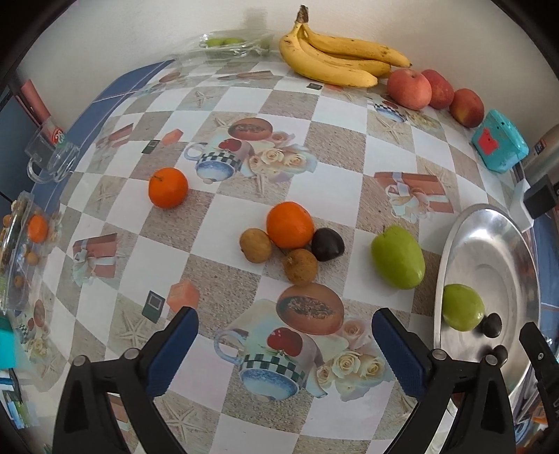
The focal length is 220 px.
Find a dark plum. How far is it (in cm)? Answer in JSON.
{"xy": [327, 244], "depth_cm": 15.3}
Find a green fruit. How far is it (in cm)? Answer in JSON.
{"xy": [397, 257], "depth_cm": 13.6}
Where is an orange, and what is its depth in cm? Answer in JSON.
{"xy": [290, 225], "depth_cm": 14.7}
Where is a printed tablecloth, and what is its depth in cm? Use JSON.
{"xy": [349, 147], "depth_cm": 20.5}
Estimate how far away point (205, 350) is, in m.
0.146
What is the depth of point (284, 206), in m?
0.151
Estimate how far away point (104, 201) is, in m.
0.194
